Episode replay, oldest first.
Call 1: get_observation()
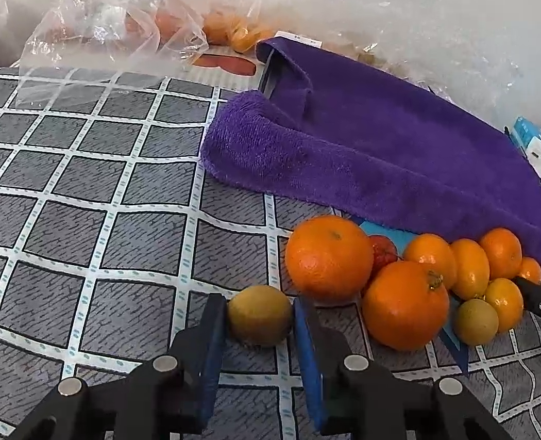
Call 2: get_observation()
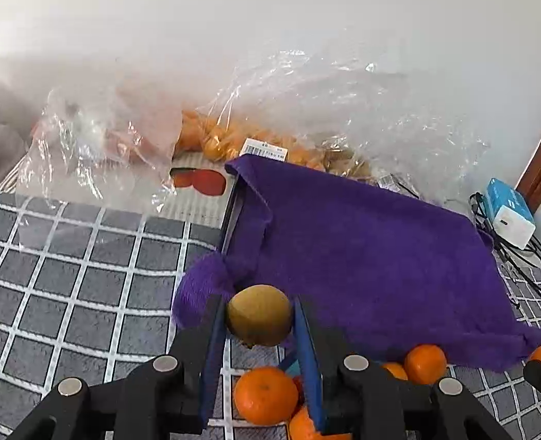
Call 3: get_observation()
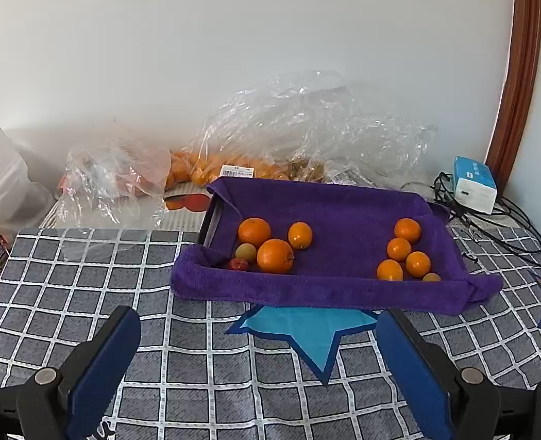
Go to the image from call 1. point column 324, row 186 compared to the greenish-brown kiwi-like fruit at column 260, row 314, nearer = greenish-brown kiwi-like fruit at column 260, row 314
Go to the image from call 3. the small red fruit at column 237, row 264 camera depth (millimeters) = 353
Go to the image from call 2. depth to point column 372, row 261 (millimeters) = 327
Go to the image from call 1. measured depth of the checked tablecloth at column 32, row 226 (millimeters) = 125
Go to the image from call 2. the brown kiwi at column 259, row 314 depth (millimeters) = 110
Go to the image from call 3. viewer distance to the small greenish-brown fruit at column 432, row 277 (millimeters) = 349
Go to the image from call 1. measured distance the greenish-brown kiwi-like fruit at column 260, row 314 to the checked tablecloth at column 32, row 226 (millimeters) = 119
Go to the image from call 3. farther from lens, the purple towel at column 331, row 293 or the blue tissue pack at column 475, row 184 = blue tissue pack
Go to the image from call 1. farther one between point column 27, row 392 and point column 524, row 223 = point column 524, row 223
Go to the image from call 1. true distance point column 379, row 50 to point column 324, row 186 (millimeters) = 311
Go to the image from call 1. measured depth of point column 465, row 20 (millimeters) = 377
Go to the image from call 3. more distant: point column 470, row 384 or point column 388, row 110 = point column 388, row 110
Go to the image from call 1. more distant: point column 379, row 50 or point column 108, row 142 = point column 379, row 50
